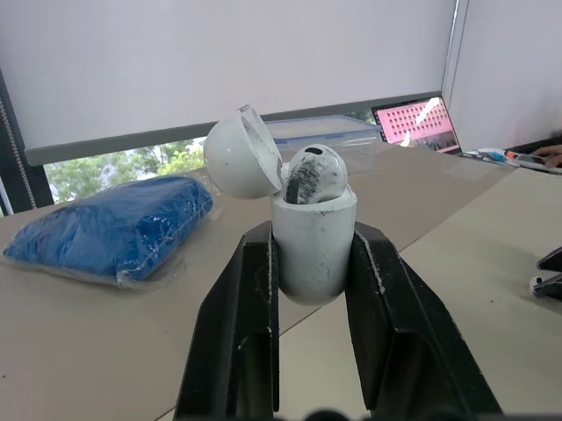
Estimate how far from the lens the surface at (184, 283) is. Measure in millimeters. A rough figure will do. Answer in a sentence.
From the lens, the surface at (184, 283) is about 295 mm away.
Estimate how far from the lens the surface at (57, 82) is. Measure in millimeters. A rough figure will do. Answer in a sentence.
From the lens, the surface at (57, 82) is about 561 mm away.
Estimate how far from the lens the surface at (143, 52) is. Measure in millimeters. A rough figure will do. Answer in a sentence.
From the lens, the surface at (143, 52) is about 625 mm away.
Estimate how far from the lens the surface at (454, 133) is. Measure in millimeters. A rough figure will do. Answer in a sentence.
From the lens, the surface at (454, 133) is about 1039 mm away.
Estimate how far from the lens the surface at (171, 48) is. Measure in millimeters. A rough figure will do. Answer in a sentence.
From the lens, the surface at (171, 48) is about 653 mm away.
